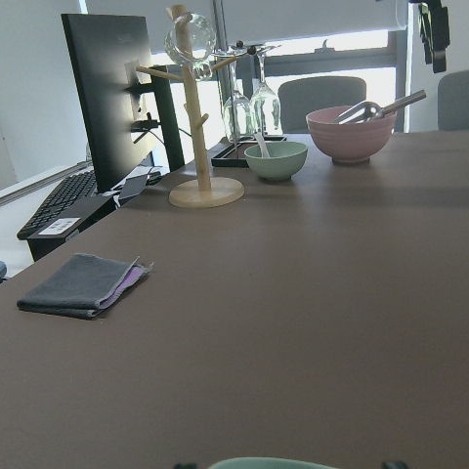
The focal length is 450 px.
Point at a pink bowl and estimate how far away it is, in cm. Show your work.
Location: (347, 142)
Opposite edges: (309, 129), (387, 140)
Apparent size = √((387 − 309)² + (140 − 129)²) = 79 px
Real size ≈ 16.9 cm
Distance = focal length × real size / apparent size = 450 × 16.9 / 79 = 96.3 cm
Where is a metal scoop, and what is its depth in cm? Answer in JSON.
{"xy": [364, 111], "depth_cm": 99.5}
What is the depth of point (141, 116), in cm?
110.1
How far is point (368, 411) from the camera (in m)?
0.376
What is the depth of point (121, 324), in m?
0.523
